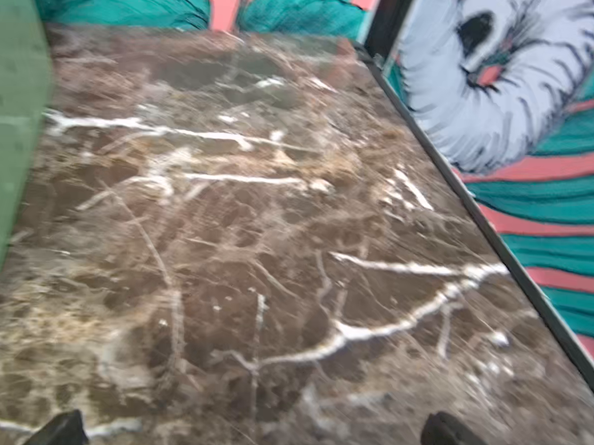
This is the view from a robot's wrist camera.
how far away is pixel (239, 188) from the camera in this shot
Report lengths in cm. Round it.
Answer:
Pixel (239, 188) sits about 23 cm away.
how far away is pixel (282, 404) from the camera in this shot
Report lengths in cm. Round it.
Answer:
Pixel (282, 404) sits about 15 cm away.
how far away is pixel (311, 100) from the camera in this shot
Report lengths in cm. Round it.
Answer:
Pixel (311, 100) sits about 31 cm away.
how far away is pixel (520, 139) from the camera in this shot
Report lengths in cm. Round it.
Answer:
Pixel (520, 139) sits about 32 cm away.
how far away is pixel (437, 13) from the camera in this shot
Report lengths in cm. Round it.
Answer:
Pixel (437, 13) sits about 40 cm away.
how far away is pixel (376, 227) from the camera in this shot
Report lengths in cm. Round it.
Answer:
Pixel (376, 227) sits about 24 cm away.
